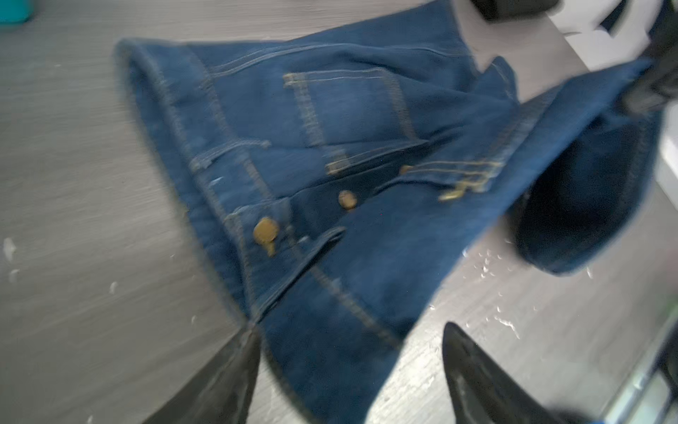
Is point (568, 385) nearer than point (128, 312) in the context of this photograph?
No

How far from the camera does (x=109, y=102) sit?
20.7cm

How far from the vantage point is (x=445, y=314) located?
22.7cm

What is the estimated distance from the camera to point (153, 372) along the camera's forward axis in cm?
15.9

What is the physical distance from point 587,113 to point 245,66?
0.271m

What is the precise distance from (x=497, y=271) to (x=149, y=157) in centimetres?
35.3

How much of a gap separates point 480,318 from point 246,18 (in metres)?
0.407

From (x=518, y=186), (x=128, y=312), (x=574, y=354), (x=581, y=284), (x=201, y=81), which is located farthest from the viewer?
(x=581, y=284)

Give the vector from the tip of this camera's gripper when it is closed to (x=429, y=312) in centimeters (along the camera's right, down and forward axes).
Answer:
(7.8, 4.6, 12.9)

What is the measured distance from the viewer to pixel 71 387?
0.481 feet

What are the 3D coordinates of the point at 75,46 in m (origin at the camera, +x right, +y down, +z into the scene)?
(-0.247, -0.132, 0.215)

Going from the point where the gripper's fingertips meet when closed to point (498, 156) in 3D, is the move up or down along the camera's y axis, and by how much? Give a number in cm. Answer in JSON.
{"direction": "up", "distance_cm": 7.3}

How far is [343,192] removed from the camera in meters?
0.233

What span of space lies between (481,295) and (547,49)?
1.613 ft

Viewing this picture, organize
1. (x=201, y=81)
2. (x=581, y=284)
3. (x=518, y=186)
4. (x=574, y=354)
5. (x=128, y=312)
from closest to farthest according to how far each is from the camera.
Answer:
(x=518, y=186) < (x=128, y=312) < (x=201, y=81) < (x=574, y=354) < (x=581, y=284)

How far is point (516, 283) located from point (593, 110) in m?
0.204

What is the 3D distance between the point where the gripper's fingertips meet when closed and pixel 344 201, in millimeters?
143

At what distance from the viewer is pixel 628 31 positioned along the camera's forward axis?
0.475 m

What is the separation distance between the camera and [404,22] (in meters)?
0.341

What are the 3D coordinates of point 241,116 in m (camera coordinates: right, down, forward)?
(-0.102, -0.078, 0.228)

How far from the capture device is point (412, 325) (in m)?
0.096

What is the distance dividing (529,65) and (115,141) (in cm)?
59.2

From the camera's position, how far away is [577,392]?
9.34 inches

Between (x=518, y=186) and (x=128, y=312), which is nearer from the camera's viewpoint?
(x=518, y=186)

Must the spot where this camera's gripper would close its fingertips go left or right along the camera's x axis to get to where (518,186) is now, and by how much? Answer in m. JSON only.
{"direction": "right", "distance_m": 0.081}

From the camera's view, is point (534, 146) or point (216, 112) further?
point (216, 112)

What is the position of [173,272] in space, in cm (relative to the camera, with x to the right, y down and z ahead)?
(-13.2, 4.9, 18.0)
